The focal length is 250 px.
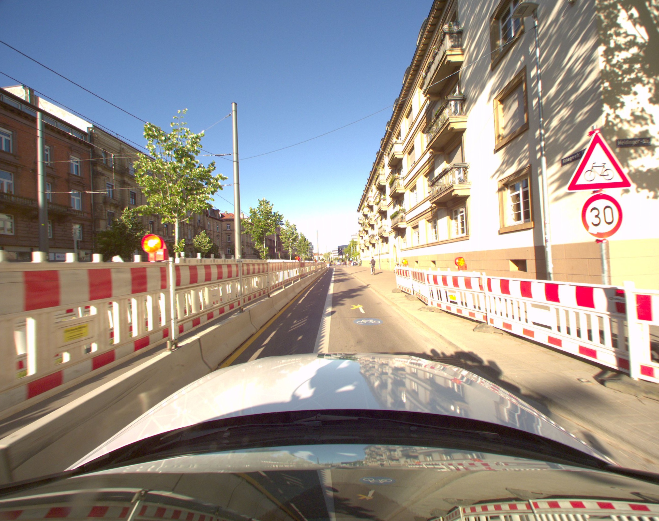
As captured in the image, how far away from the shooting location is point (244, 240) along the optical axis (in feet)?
257

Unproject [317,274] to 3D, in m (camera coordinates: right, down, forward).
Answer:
(-1.73, 1.58, 24.97)

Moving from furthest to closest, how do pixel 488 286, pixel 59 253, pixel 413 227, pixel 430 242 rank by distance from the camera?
pixel 59 253 → pixel 413 227 → pixel 430 242 → pixel 488 286

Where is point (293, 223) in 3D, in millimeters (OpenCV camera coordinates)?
(-4593, -3908, 27569)

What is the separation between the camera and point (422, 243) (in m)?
18.6

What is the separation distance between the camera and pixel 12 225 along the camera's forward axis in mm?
22594

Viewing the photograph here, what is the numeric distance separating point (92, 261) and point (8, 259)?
743 centimetres

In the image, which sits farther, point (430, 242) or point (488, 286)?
point (430, 242)

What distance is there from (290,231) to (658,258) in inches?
985

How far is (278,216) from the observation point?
17182 millimetres

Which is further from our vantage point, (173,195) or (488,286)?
(173,195)

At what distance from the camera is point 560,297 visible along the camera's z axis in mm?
3336

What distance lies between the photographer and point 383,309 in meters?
7.44

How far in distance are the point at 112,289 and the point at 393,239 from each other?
27.5 meters

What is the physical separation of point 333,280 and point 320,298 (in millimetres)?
8877

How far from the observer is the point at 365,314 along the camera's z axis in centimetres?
677

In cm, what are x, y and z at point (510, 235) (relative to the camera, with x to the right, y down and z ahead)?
(650, -84, 909)

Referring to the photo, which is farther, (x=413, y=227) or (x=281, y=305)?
(x=413, y=227)

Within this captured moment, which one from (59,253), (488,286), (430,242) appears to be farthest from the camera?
(59,253)

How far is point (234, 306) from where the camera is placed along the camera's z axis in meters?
4.73

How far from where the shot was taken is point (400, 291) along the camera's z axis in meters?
10.6

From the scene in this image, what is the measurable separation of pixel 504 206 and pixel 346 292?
7.19 meters

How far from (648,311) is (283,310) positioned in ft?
23.1
